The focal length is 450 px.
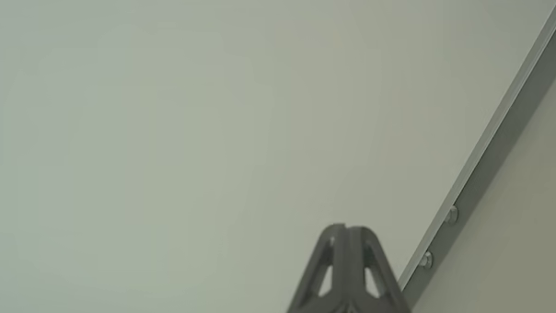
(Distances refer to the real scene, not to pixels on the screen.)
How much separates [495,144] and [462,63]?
0.691ft

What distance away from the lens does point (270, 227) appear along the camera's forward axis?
0.750 m

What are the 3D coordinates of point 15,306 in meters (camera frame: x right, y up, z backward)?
(-0.433, -0.249, -0.772)

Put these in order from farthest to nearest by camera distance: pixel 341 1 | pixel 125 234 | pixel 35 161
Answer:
1. pixel 125 234
2. pixel 35 161
3. pixel 341 1

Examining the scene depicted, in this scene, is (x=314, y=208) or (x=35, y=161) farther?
(x=314, y=208)

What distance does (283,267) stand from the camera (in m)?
0.789

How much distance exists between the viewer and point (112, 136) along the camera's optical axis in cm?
65.6

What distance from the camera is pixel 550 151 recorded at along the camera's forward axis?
2.076 ft

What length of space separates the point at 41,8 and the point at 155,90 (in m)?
0.152

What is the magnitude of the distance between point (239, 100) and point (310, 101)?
99mm

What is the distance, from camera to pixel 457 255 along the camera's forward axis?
30.96 inches

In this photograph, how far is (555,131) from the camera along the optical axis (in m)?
0.633

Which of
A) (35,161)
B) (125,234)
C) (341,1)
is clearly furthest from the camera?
(125,234)

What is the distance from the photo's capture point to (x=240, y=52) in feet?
2.029

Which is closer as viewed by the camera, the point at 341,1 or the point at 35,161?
the point at 341,1

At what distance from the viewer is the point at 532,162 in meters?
0.662

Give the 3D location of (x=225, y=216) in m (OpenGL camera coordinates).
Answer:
(-0.083, -0.098, -0.734)

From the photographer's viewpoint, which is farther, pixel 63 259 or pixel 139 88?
pixel 63 259

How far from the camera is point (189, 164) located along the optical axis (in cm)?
68.6

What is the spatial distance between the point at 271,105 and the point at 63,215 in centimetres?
35.1

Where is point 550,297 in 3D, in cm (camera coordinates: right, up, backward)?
(37.1, -19.1, -55.8)

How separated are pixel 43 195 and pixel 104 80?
0.201 meters

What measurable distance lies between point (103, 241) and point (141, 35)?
0.332m
